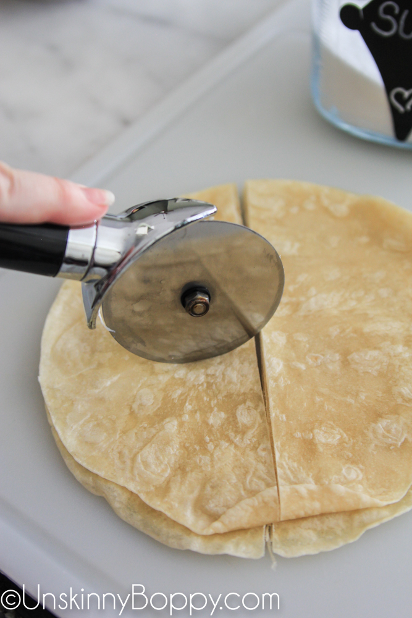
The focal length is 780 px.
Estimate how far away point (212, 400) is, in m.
0.306
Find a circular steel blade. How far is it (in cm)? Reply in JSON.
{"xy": [186, 268], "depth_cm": 27.8}
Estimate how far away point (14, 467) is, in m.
0.307
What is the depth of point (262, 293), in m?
0.296
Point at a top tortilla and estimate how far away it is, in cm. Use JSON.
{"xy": [163, 420], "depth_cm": 30.2}
